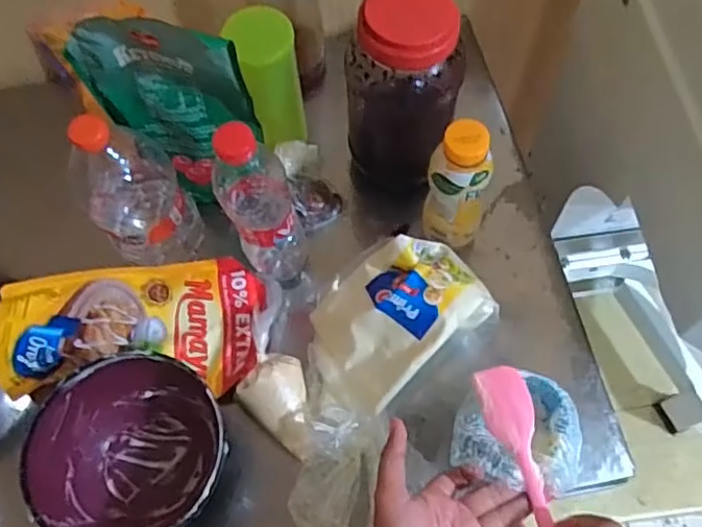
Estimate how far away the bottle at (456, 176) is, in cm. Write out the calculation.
Endpoints: (473, 118), (444, 243)
Actual span ≈ 12.4 cm
Span in the image = sqrt((473 - 444)^2 + (243 - 118)^2) = 128 px
Focal length ≈ 630 px
Distance from the camera = focal length * actual span / span in the image = 630 * 12.4 / 128 = 61.0 cm
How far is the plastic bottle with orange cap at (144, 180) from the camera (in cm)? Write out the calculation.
Endpoints: (85, 113), (172, 263)
Actual span ≈ 16.9 cm
Span in the image = sqrt((172 - 85)^2 + (263 - 113)^2) = 173 px
Distance from the camera = focal length * actual span / span in the image = 630 * 16.9 / 173 = 61.5 cm
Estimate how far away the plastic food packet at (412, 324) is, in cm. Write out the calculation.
Endpoints: (322, 390), (466, 265)
Actual span ≈ 18.2 cm
Span in the image = sqrt((466 - 322)^2 + (390 - 265)^2) = 191 px
Distance from the camera = focal length * actual span / span in the image = 630 * 18.2 / 191 = 60.0 cm
